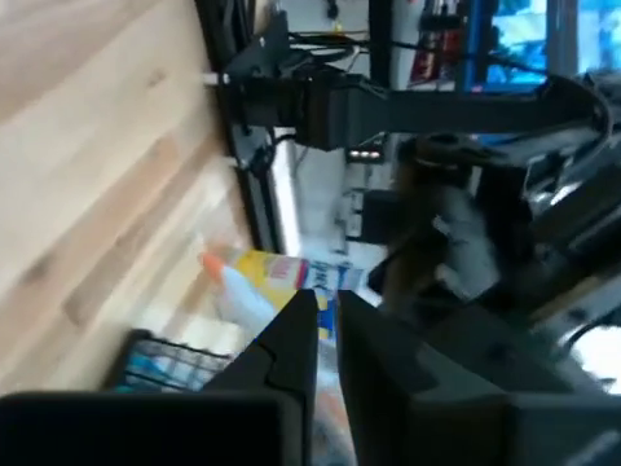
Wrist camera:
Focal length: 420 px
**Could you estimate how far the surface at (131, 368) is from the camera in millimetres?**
363

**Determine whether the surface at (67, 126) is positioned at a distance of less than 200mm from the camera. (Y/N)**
N.

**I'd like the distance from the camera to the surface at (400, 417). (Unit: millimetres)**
60

